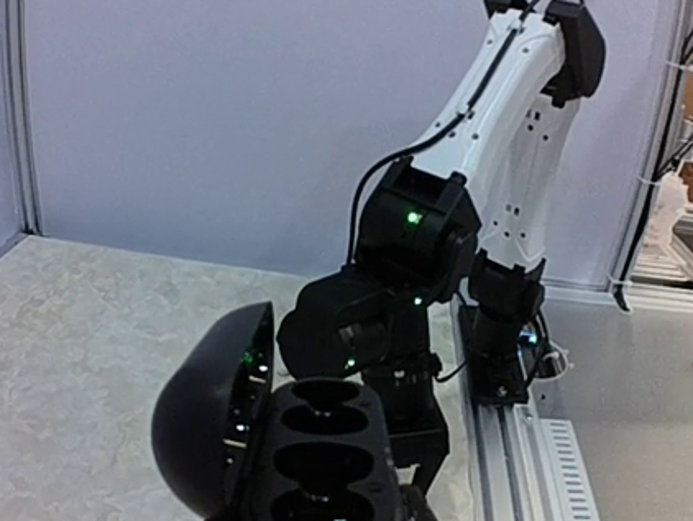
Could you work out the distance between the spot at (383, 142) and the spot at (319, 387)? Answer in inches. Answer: 28.2 in
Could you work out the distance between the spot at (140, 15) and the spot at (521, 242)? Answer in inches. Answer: 24.4 in
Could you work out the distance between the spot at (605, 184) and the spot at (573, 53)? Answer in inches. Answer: 16.3 in
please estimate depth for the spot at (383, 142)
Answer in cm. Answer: 79.8 cm
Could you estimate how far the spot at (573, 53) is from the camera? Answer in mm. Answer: 443 mm
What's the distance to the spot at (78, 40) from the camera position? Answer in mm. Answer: 760 mm
